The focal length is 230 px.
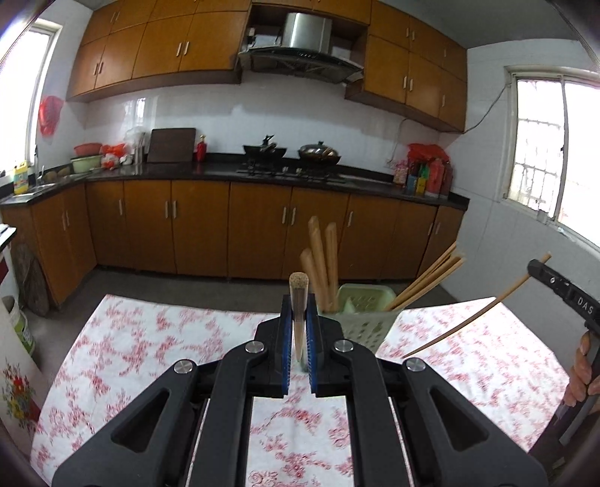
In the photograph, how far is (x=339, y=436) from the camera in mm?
232

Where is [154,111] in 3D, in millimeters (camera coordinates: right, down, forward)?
(-1214, -1105, 1425)

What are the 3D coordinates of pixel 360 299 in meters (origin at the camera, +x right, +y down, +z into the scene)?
(0.097, 0.088, 0.350)

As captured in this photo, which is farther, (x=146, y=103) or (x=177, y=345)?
(x=146, y=103)

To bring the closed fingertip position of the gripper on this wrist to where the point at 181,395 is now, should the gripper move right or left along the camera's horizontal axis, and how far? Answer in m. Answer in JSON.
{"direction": "left", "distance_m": 0.035}

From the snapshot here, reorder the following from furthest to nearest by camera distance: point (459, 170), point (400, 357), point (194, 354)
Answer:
point (459, 170), point (400, 357), point (194, 354)

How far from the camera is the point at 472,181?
153.7cm

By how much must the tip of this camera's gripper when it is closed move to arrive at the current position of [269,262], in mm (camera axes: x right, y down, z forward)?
(-200, 92, 1408)

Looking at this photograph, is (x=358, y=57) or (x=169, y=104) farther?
(x=169, y=104)

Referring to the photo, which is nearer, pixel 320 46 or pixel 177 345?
pixel 177 345

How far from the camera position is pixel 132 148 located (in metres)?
1.429

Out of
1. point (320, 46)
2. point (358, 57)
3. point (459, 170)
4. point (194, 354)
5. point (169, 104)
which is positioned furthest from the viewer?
point (459, 170)

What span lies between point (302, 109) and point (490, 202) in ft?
5.602

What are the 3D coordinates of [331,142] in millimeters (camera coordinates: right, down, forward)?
(270, -849, 1798)

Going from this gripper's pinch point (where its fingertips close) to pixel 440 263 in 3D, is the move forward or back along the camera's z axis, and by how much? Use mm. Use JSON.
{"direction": "forward", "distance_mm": 134}

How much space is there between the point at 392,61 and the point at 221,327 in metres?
1.951

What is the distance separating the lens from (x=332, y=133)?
5.805 ft

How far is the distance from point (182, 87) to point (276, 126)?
89.6 centimetres

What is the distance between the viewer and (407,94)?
136.7cm

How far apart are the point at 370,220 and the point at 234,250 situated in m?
0.925

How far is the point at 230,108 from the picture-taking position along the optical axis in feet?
5.096

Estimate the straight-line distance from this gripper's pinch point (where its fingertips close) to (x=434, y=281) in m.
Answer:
0.225

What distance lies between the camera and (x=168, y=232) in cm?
132.3

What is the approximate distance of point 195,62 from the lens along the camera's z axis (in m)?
1.064

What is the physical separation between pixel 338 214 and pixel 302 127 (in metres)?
0.827

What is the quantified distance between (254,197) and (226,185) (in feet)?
0.605

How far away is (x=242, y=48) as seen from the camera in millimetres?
1134
